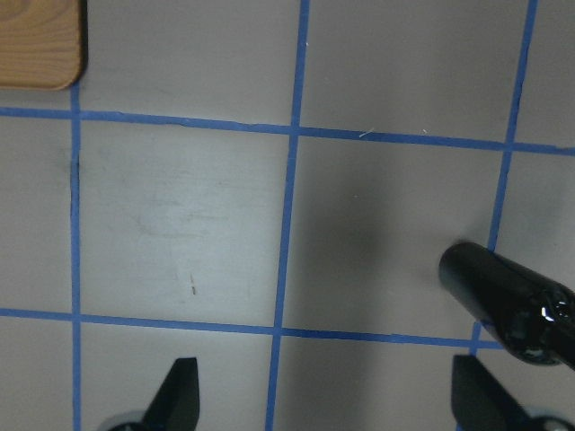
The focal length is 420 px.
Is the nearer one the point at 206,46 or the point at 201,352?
the point at 206,46

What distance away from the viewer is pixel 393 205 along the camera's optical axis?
47.6 centimetres

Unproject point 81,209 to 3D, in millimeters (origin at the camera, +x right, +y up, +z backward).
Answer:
(-240, 6, -474)

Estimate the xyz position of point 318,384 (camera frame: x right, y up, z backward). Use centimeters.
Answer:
(3.3, -21.1, -51.4)

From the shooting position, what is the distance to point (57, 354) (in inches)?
19.85

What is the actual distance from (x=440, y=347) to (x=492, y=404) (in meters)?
0.43

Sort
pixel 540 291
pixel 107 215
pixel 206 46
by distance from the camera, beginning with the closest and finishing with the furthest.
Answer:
pixel 540 291, pixel 206 46, pixel 107 215

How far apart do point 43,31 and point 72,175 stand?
153 millimetres

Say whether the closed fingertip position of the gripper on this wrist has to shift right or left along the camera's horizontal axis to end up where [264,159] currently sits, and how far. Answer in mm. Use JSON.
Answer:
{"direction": "left", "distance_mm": 42}

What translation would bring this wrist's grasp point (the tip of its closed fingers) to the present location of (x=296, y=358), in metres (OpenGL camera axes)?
(-0.006, -0.118, -0.348)

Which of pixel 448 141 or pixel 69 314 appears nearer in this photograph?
pixel 448 141

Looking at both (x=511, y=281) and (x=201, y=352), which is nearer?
(x=511, y=281)

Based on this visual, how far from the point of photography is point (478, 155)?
0.47m

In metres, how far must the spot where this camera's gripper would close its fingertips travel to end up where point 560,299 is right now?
0.27

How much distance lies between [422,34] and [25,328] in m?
0.57

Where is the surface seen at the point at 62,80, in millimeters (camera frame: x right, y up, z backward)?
(-245, 144, -444)

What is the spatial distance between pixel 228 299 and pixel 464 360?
38.3 centimetres

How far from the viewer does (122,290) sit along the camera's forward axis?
49.1 cm

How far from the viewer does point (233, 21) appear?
44.0 cm

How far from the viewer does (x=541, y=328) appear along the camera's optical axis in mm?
322

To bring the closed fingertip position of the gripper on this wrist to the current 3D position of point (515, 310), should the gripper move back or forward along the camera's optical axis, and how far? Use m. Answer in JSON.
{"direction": "forward", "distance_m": 0.177}

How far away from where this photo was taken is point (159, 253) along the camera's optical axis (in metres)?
0.48

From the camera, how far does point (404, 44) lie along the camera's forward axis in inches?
17.52

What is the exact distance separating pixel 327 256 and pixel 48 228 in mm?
323

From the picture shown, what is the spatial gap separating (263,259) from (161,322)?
0.479 feet

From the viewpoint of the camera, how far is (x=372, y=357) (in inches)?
20.03

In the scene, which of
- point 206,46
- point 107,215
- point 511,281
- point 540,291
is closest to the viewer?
point 540,291
